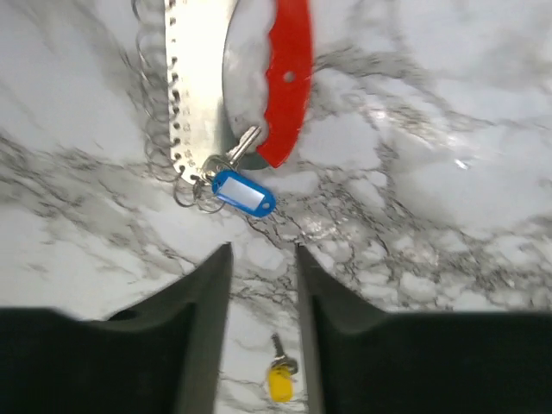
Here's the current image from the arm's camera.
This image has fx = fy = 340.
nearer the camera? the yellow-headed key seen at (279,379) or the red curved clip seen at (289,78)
That would be the red curved clip.
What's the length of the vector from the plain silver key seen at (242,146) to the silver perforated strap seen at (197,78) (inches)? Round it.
Approximately 2 inches.
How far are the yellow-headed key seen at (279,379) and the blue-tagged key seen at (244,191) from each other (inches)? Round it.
Just about 8 inches.
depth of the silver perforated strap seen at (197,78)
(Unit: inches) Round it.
Around 8 inches.
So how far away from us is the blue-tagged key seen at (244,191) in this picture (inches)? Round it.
It's roughly 9 inches from the lens.
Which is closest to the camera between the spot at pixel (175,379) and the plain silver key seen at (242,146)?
The spot at pixel (175,379), it seems.
